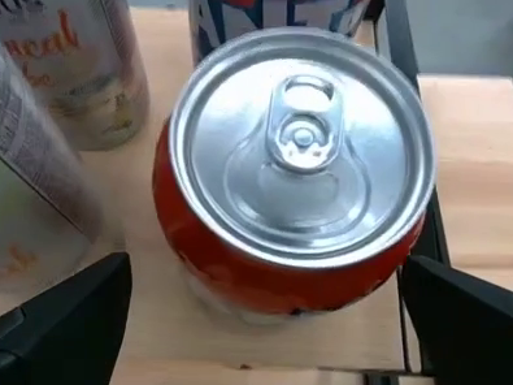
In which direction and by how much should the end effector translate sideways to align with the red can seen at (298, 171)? 2mm right
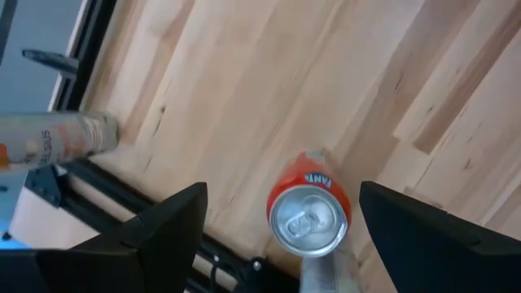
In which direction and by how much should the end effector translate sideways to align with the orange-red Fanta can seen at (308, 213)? 22mm right
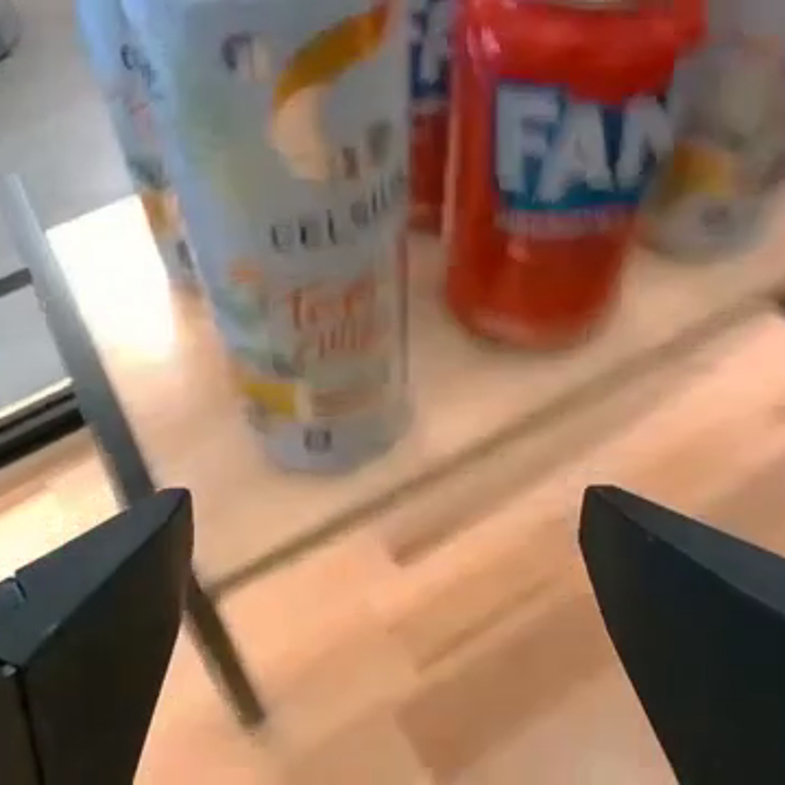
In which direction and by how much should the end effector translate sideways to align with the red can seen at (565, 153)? 52mm right
